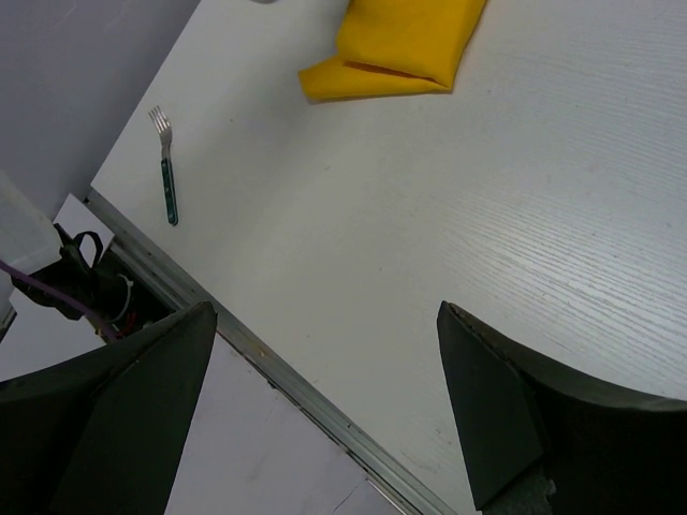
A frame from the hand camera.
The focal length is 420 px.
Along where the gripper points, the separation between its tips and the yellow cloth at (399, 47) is 383 mm.
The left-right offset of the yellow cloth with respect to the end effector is 64 mm to the right.
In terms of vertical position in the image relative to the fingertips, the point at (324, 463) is further down.
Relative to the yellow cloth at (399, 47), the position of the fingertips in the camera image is lower.
